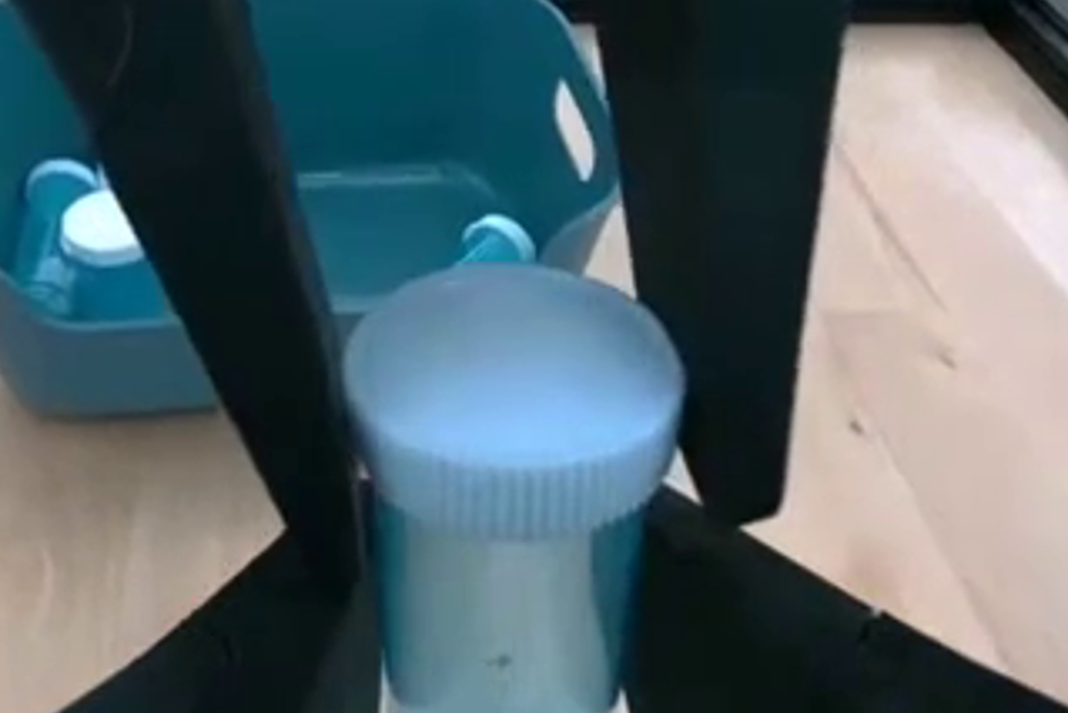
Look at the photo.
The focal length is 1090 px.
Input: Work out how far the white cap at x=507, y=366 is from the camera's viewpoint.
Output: Approximately 3.2 inches
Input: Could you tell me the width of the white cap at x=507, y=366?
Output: Approximately 1.0 inches
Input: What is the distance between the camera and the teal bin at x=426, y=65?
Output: Approximately 15.8 inches
